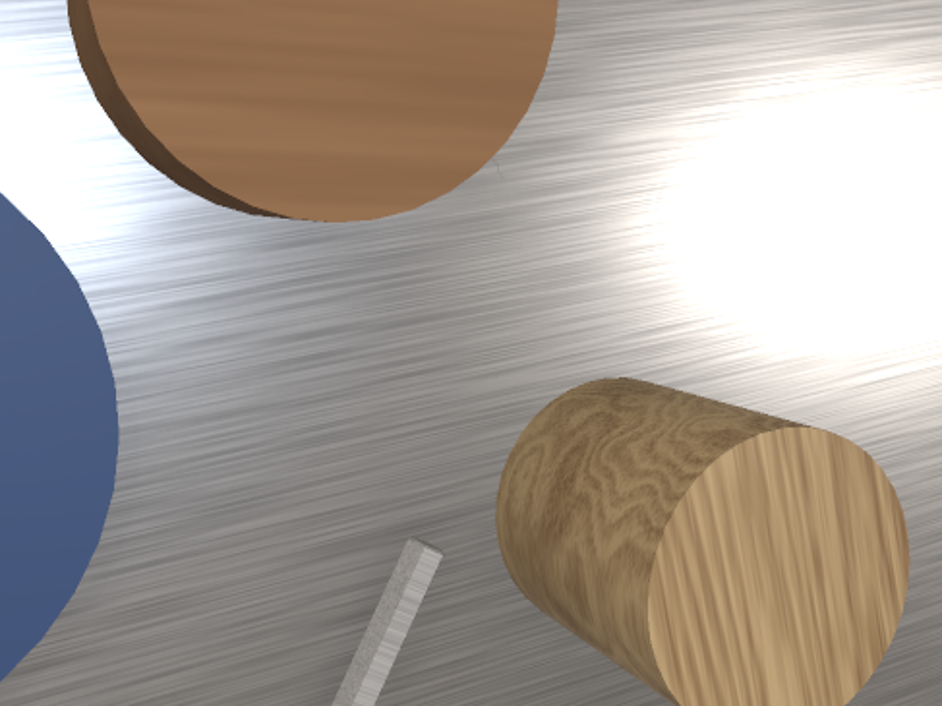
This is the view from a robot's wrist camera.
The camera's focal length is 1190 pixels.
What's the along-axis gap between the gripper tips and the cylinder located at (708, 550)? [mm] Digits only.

58

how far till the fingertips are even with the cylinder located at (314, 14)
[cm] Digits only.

8.7

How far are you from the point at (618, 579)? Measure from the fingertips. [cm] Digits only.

7.9

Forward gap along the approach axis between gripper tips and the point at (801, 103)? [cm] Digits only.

13.7

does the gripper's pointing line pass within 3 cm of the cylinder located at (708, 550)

no

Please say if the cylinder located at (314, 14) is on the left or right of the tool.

left

